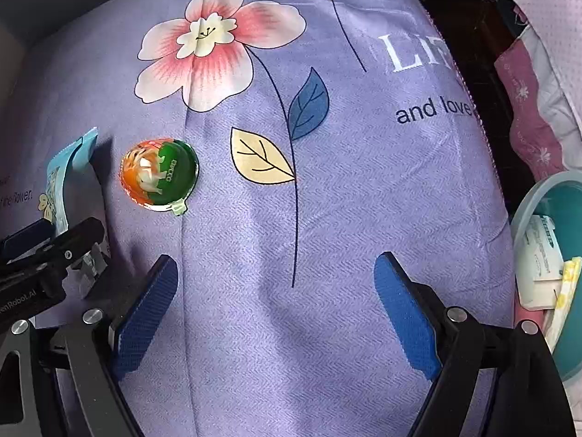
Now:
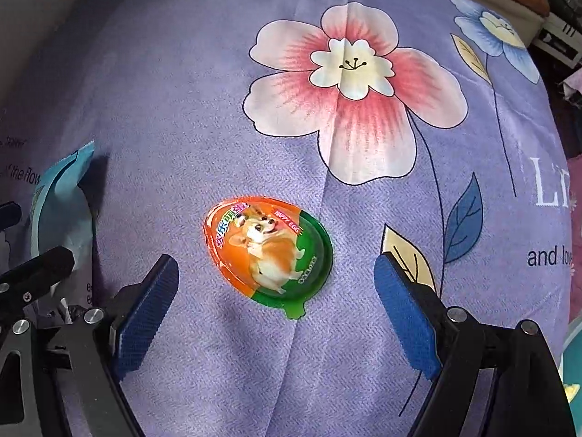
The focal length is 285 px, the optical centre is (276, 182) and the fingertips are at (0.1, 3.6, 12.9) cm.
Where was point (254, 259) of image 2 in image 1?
[136, 173]
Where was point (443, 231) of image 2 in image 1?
[286, 117]
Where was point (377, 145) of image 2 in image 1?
[221, 78]
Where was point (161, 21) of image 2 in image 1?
[81, 56]
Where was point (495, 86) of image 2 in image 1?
out of view
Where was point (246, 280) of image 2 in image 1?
[140, 192]
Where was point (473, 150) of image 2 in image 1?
[311, 52]
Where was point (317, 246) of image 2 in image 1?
[178, 154]
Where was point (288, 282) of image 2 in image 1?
[160, 181]
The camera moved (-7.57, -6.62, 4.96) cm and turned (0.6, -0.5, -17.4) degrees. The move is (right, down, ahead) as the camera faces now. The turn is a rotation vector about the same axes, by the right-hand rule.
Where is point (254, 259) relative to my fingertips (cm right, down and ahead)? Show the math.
In image 1: (136, 173)
Lens distortion: large, but it has little effect on this depth
With the camera's turn undone = (136, 173) rotated by (-0.6, 0.5, 17.4) degrees = (148, 135)
Shift in y = 135 − 259 = -124 px
Pixels from centre = 135 − 182 = -47 px
Depth = (focal length × move down − pixels from centre × move ahead) ÷ shift = (285 × (-6.62) − (-47) × 4.96) ÷ (-124) = (-1886.7 − (-233.12)) ÷ (-124) = -1653.58 ÷ (-124) = 13.3 cm
Right of the camera = (x − centre x) × depth ÷ focal length = (254 − 276) × 13.3 ÷ 285 = -1.0 cm
Down from the camera = (y − centre y) × depth ÷ focal length = (259 − 182) × 13.3 ÷ 285 = 3.6 cm
Offset = (right, down, depth) − fingertips = (-1.0, 3.6, 13.3) − (0.1, 3.6, 12.9) = (-1.1, 0.0, 0.4) cm
Between the fingers? yes
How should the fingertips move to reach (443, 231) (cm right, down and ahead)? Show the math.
In image 1: (286, 117)
Lens distortion: too large to triangulate
Depth by eye ≈ 14.3 cm
Right of the camera ≈ 9.7 cm
Down from the camera ≈ 2.8 cm
Offset = (right, down, depth) − fingertips = (9.7, 2.8, 14.3) − (0.1, 3.6, 12.9) = (9.6, -0.8, 1.4) cm
Between the fingers? no
